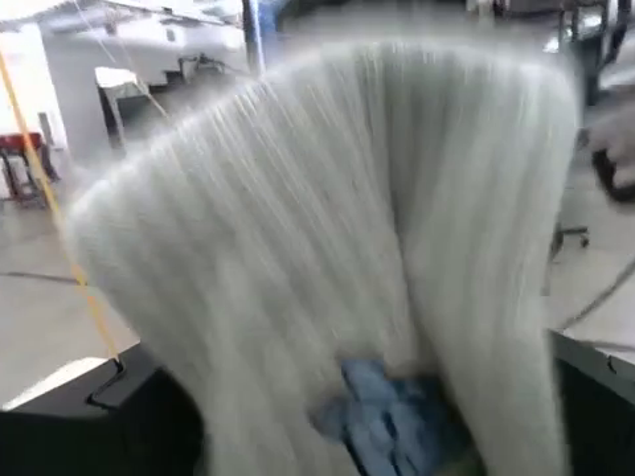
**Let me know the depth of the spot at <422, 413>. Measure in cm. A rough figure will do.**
6

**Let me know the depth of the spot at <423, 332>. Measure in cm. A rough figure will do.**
6

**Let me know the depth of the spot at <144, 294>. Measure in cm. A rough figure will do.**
6

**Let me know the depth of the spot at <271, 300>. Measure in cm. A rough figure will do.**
6

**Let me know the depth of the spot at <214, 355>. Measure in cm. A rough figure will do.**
6

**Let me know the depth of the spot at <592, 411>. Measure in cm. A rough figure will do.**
7

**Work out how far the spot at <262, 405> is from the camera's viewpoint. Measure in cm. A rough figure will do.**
6

